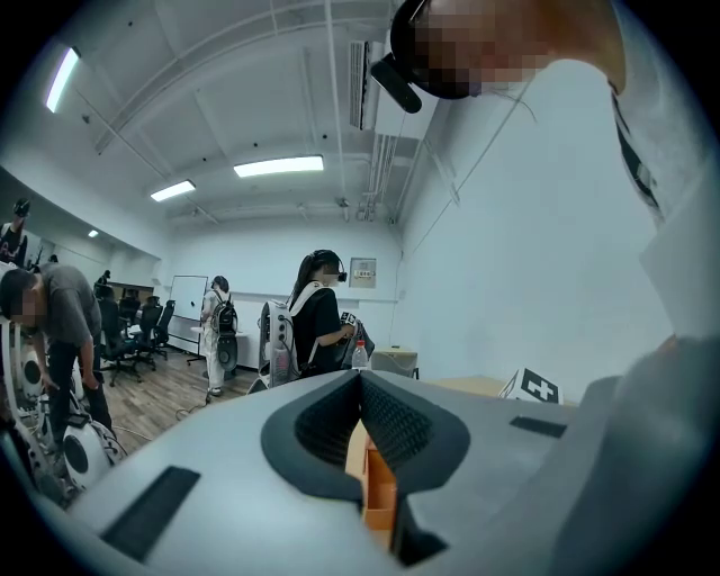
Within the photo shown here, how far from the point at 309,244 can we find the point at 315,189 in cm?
100.3

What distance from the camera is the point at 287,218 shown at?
3.117 m

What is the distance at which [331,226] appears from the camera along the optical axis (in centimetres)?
311.5

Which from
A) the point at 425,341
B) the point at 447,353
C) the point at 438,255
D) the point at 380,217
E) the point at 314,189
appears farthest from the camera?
the point at 380,217

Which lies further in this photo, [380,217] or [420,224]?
[380,217]

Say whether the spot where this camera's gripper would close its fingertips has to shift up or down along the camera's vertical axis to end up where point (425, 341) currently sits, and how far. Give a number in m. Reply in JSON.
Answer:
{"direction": "down", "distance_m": 0.563}

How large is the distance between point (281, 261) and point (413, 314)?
8.040 feet

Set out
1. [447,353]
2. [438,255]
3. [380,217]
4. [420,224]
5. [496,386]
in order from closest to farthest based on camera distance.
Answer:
[496,386], [447,353], [438,255], [420,224], [380,217]

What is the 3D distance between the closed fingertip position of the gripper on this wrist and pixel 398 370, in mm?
1570

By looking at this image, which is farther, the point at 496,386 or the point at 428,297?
the point at 428,297

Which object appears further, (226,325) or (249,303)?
(249,303)

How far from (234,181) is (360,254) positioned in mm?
2701

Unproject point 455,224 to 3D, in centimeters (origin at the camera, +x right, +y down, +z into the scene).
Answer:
(82.5, -54.2, 130.1)

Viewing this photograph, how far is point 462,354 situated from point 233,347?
252.0cm

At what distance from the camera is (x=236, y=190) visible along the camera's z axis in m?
2.577

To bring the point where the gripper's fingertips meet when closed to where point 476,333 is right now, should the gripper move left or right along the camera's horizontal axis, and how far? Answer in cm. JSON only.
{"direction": "right", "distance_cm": 78.1}

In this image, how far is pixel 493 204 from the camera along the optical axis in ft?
2.710

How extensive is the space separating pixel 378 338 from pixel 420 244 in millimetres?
1649

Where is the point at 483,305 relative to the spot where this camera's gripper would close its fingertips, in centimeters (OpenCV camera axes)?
(78.8, 6.3, 83.8)

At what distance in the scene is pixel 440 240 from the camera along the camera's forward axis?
1577mm

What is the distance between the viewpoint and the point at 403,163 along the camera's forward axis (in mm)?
2006

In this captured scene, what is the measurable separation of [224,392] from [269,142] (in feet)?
11.839

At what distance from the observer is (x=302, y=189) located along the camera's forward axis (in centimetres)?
271.7

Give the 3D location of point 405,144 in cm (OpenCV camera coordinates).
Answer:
(60.0, -184.4, 177.4)

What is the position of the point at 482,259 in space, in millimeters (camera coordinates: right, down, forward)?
(812, -185, 974)

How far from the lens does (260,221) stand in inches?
121.92

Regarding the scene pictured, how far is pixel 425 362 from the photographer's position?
1.751m
